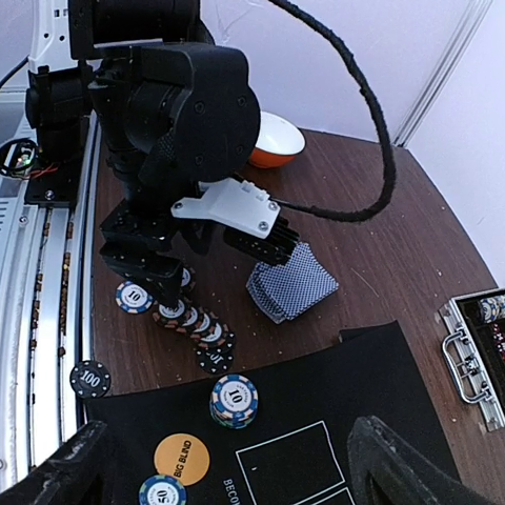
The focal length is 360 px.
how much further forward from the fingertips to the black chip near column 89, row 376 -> approximately 16.7 centimeters
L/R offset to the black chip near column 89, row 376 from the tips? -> left: 12.8 centimeters
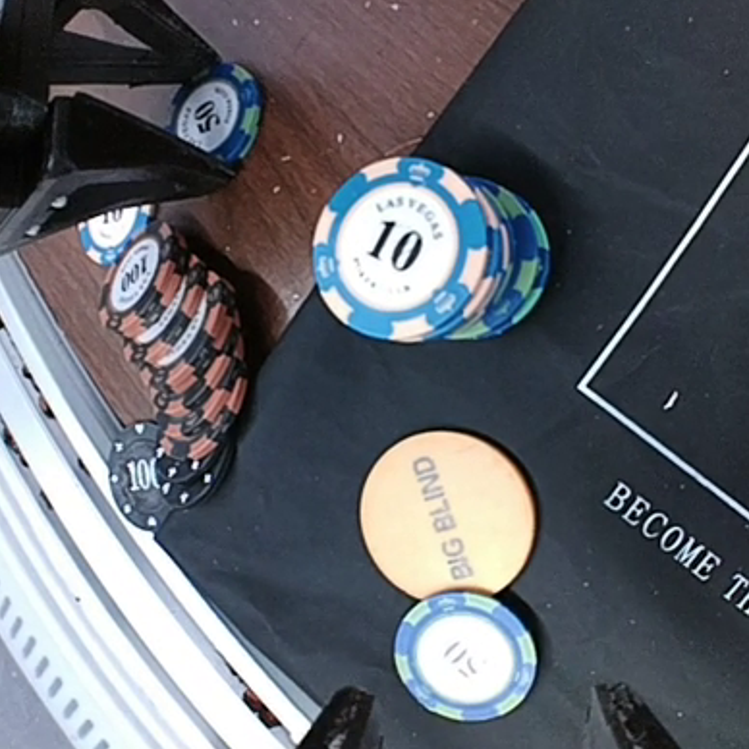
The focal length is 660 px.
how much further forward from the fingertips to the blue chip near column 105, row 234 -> approximately 15.0 centimeters
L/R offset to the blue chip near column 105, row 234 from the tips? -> left: 13.6 centimeters
